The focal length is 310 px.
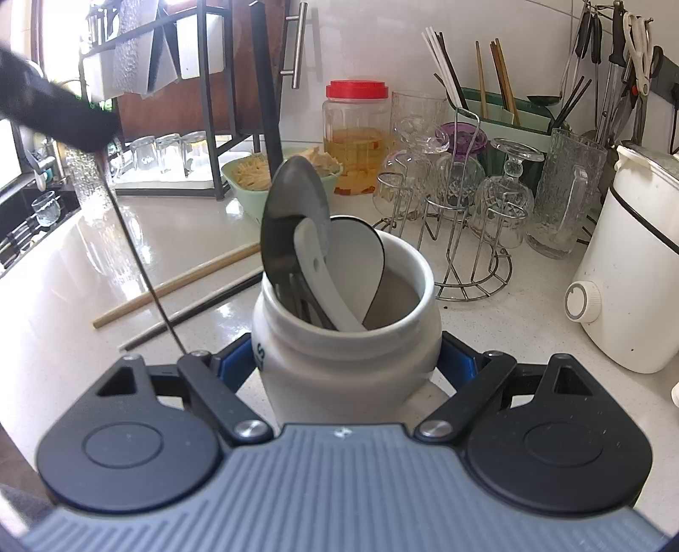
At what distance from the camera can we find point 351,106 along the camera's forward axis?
0.406m

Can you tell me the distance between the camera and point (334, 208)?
0.438 meters

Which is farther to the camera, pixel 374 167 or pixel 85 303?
pixel 374 167

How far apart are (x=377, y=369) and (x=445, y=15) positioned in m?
0.520

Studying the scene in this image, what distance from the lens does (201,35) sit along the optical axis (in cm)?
30.2

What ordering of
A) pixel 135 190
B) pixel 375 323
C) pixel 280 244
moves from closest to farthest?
pixel 280 244
pixel 375 323
pixel 135 190

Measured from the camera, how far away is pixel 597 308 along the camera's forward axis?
0.726 ft

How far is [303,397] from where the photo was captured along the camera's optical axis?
9.5 centimetres

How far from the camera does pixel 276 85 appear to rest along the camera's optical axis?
1.420 feet

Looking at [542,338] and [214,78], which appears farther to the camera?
[214,78]

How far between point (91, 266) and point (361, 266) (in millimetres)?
395

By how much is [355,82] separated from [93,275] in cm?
43.9

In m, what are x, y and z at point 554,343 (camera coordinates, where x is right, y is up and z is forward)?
(0.198, -0.077, 0.240)

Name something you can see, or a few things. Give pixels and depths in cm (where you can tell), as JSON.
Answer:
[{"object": "white ceramic jar", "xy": [346, 336], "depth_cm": 8.8}, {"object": "thin handle", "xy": [140, 263]}]

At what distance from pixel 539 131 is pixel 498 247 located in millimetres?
180

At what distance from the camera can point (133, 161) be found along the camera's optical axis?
510 millimetres

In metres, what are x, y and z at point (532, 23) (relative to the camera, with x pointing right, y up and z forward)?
(0.305, 0.382, 0.325)

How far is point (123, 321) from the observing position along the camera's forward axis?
0.253m
